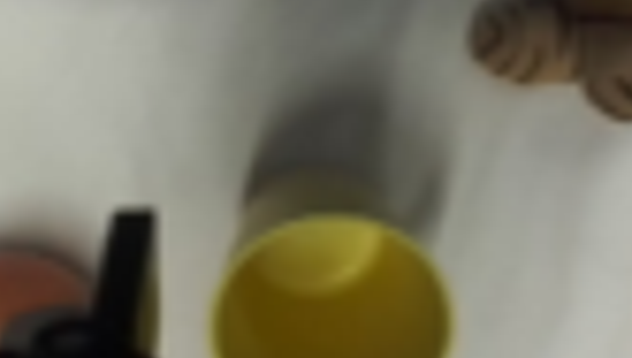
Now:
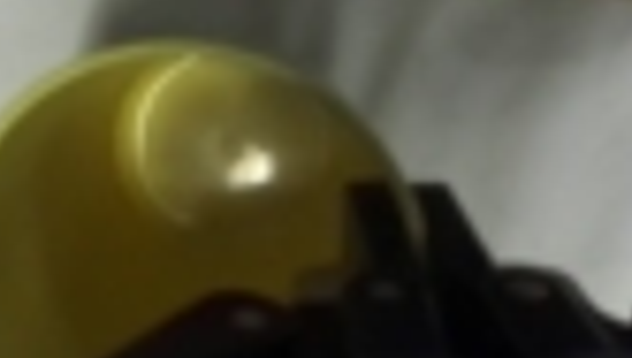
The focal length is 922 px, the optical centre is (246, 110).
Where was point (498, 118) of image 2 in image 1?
[568, 183]
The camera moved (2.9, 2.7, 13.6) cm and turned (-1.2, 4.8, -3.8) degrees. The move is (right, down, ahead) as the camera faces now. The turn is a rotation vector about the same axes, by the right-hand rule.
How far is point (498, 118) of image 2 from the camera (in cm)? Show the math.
Match in image 1: (568, 183)
Lens distortion: small
With the camera's turn undone = (568, 183) rotated by (1.2, -4.8, 3.8) degrees = (479, 180)
Parallax in y = 180 - 118 = 62 px
Pixels from centre = 180 - 110 = 70 px
Depth = (focal length * move down - pixels from centre * move ahead) / parallax = (922 * 2.7 - 70 * 13.6) / 62 = (2489.4 - 952) / 62 = 1537.4 / 62 = 24.8 cm
